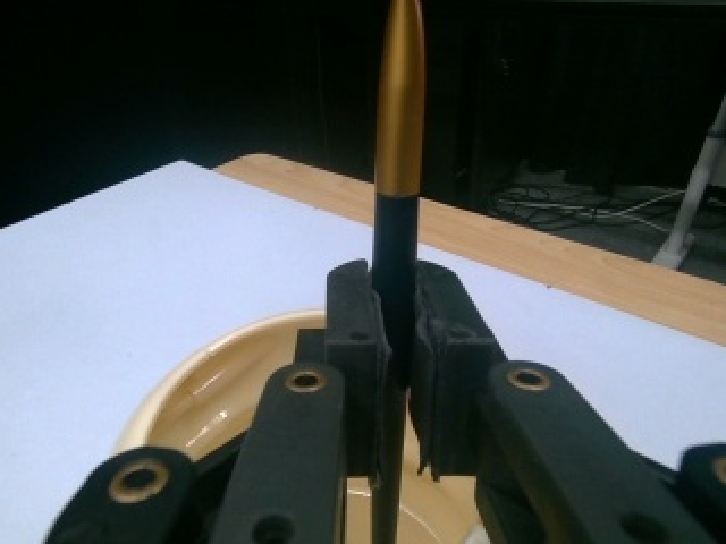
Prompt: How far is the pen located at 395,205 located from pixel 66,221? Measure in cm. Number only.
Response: 41.6

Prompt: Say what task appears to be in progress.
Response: The gripper seems to be putting a pen-like object into a round container or taking it out.

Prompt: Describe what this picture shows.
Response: A black robotic gripper holds a slim gold and dark pen-like object upright over a cream-colored round container on a table with a white surface and a wooden edge.

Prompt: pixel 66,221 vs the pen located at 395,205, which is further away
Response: pixel 66,221

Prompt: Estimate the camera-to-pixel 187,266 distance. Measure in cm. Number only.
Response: 35.4

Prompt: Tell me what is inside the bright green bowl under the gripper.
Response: The bowl under the gripper is cream or pale yellow, not bright green, and the lower part of the held pen-like object appears to be in or over it.

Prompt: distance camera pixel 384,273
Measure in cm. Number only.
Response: 8.9

